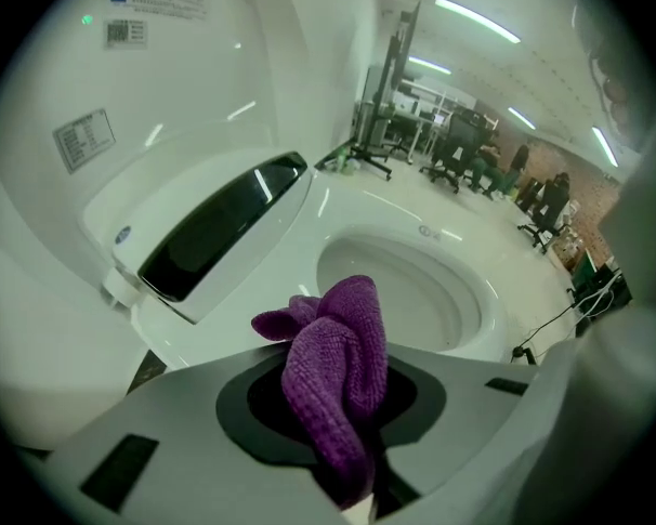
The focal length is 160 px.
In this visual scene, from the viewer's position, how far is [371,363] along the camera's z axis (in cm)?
6.4

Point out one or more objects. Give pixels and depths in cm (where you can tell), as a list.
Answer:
- seat (311, 251)
- cloth (339, 377): 6.2 cm

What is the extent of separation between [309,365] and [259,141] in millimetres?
341

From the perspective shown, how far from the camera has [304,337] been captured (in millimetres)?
71

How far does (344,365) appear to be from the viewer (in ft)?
0.219

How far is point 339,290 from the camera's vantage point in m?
0.089

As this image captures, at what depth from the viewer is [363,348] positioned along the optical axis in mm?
69

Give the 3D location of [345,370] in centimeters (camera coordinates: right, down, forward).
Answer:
(0.8, 4.9, 6.6)

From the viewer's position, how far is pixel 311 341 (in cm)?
6.9

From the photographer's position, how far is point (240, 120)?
0.633ft

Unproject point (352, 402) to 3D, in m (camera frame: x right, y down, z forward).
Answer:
(0.010, 0.060, 0.057)

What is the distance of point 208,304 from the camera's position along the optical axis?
0.132 meters
